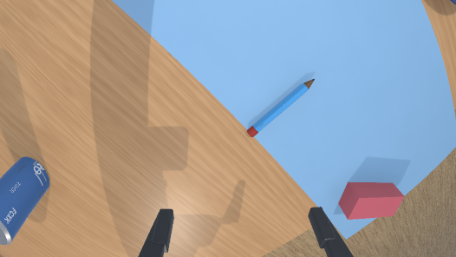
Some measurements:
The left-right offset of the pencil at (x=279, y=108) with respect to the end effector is 0.053 m right.
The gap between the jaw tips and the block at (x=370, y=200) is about 0.256 m.
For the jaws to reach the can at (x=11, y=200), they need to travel 0.266 m left, 0.060 m down and 0.057 m forward.
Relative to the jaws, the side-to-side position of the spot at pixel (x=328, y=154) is 0.132 m right.
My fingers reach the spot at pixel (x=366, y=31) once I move 0.156 m right, 0.113 m up and 0.154 m forward.
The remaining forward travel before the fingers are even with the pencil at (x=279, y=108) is 0.141 m.
